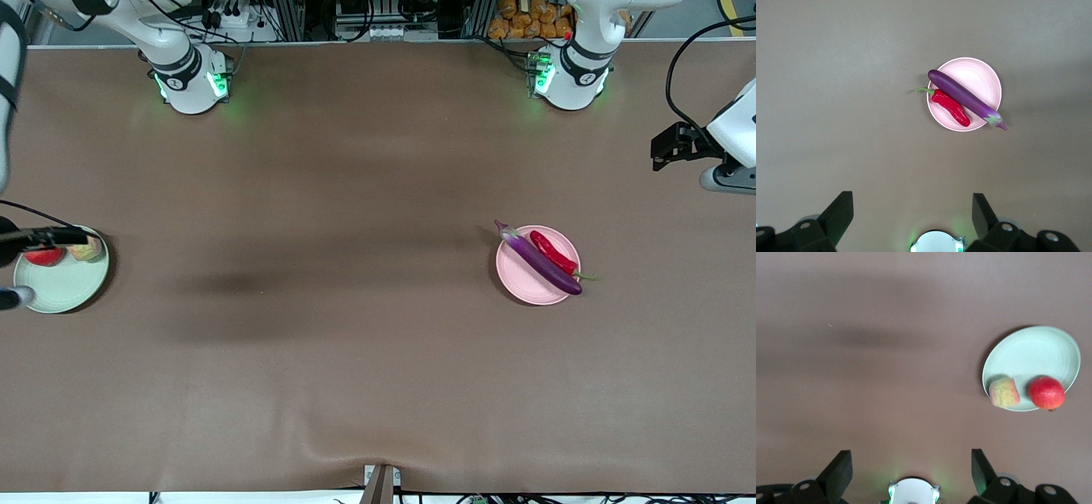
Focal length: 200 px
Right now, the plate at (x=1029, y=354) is 43.6 cm from the gripper tips.
